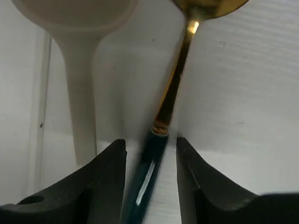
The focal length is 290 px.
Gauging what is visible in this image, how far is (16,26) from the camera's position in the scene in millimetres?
130

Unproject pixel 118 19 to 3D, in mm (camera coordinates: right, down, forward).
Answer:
(-13, -38, 118)

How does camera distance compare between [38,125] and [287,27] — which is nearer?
[287,27]

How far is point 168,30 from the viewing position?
121mm

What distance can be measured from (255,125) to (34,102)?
0.370 ft

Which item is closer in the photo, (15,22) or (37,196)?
(37,196)

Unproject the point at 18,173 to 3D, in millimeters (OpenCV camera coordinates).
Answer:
(-81, 38, 180)

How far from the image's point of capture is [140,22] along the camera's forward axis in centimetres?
12.1

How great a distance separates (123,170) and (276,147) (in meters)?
0.078

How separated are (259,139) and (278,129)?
0.034 feet

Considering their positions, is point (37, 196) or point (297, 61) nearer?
point (37, 196)

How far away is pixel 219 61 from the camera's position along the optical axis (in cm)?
12.5

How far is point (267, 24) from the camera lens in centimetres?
11.3

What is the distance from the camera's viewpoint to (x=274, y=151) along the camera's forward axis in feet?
0.476

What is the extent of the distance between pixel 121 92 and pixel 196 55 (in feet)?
0.133

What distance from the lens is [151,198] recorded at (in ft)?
0.576

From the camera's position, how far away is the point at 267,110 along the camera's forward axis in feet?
0.438

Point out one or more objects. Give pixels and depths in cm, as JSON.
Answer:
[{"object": "dark green handle", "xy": [144, 181], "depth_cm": 16.4}]
